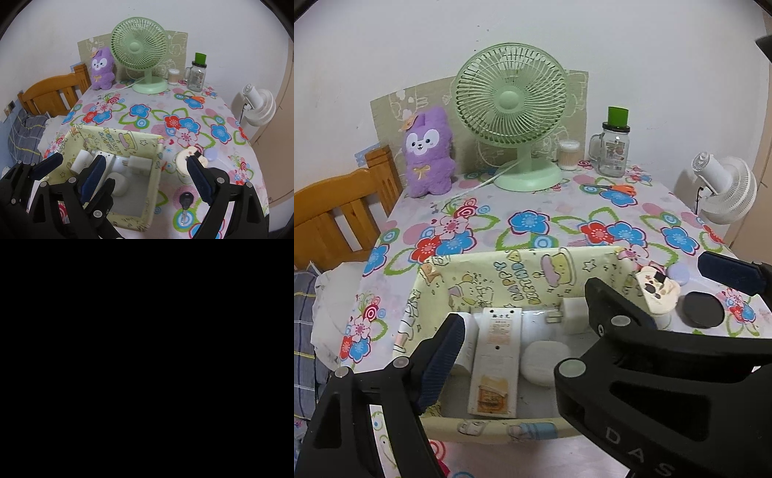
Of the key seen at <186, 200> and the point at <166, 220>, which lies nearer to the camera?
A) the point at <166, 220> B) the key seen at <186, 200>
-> A
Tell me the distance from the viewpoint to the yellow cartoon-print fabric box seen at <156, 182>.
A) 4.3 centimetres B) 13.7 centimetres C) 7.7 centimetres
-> B
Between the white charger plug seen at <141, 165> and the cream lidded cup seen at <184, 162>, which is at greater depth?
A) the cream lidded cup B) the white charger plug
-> A
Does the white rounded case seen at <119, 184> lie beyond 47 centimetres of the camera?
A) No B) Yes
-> A
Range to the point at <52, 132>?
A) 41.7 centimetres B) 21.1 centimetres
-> A
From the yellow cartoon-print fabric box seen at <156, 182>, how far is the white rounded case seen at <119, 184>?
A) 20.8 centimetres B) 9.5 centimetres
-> B
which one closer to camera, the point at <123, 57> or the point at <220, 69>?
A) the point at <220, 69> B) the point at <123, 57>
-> B
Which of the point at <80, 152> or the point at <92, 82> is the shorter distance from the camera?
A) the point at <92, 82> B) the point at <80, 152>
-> B
